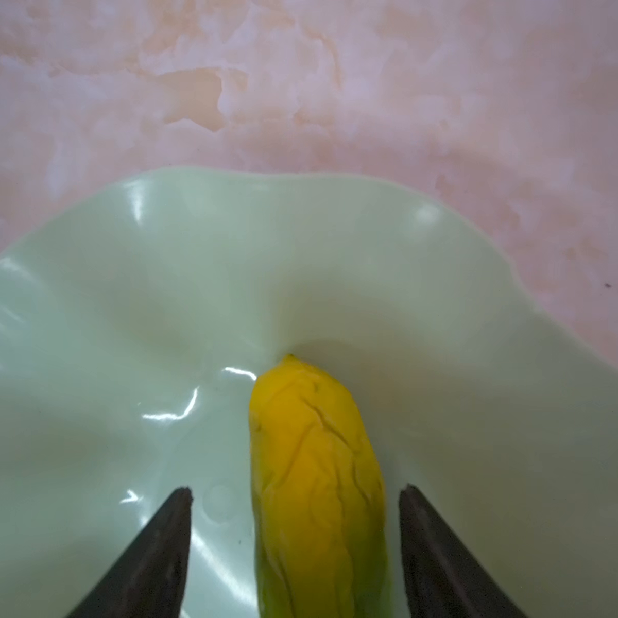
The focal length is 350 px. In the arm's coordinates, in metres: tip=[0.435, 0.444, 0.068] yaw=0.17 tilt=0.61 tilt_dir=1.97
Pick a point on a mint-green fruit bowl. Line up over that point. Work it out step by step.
Mint-green fruit bowl: at (66, 402)
Where the gripper would land: (288, 506)
Offset right in the image ≈ -0.080 m
Offset up in the image ≈ 0.023 m
Image right, in the arm's axes = (cos(yaw), sin(yaw)) = (cos(0.17), sin(0.17)) = (0.986, 0.169)
Image up, in the arm's axes = (-sin(yaw), cos(yaw)) = (-0.169, 0.986)
Move = offset right × image right + offset up × image up = -0.080 × (0.986, 0.169) + 0.023 × (-0.169, 0.986) = (-0.083, 0.009) m
Target = tip + move = (0.435, 0.444) + (-0.083, 0.009) = (0.352, 0.453) m
Length of the move = √((-0.083)² + 0.009²) = 0.083 m
Lined up before the move (within 0.02 m)? 0.083 ≥ 0.02, so no
